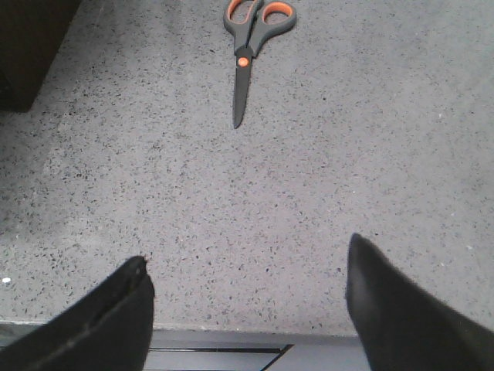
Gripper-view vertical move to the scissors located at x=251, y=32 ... up
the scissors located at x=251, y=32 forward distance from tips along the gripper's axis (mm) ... 340
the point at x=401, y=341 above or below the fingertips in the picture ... below
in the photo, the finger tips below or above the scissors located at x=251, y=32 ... below
